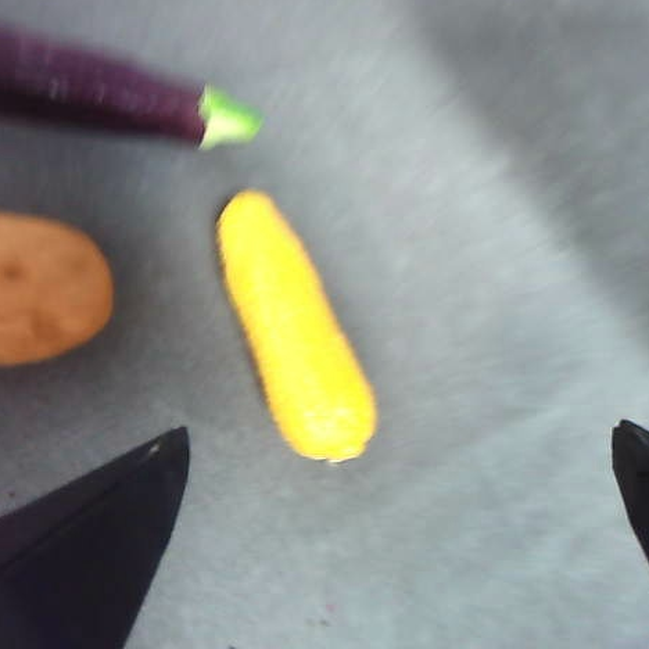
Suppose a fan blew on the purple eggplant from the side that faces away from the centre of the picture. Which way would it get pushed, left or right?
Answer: Right.
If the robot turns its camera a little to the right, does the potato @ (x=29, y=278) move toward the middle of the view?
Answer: No.
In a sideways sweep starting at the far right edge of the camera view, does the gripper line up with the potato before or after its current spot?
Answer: After.
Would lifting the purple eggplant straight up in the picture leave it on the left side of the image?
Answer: Yes.
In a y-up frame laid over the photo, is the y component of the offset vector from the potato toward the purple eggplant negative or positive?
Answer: Positive.
